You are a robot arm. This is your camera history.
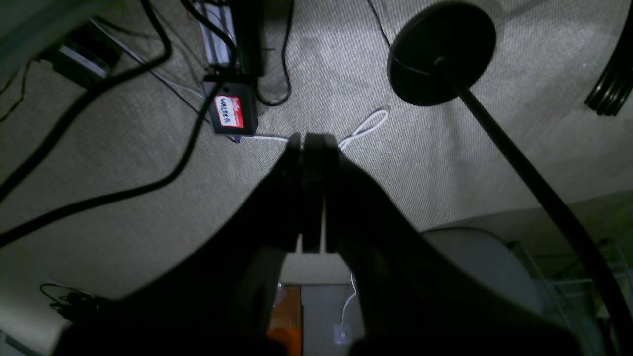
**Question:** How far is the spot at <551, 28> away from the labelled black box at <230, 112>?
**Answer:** 696 millimetres.

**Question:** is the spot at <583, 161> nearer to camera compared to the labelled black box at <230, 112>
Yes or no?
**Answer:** No.

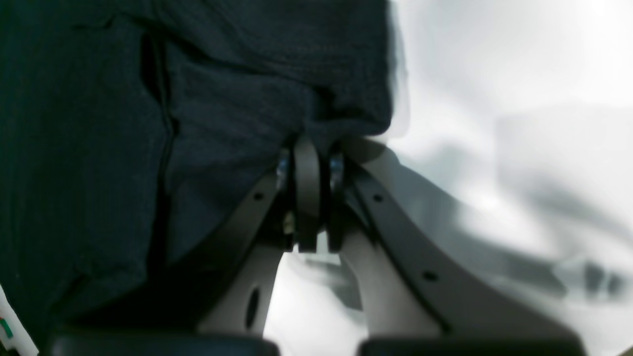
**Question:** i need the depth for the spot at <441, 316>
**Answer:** 48 millimetres.

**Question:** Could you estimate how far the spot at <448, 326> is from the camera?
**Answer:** 46 millimetres.

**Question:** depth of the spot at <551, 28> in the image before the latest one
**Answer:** 555 millimetres.

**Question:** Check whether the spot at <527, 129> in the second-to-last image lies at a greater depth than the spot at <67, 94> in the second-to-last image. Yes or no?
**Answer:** Yes.

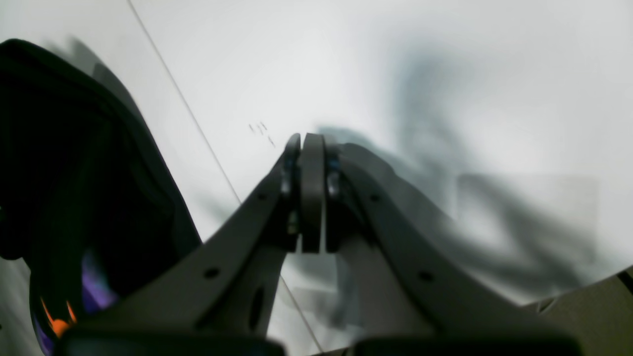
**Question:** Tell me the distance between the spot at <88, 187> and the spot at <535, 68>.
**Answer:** 278 millimetres.

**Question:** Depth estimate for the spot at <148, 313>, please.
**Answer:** 48 millimetres.

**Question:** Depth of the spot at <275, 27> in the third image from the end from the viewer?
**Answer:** 528 millimetres.

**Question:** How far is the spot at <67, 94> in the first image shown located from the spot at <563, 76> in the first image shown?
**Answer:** 1171 millimetres.

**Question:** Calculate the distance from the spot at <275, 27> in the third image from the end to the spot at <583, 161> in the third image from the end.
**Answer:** 1013 millimetres.

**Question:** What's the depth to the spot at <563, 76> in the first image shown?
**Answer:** 632 millimetres.

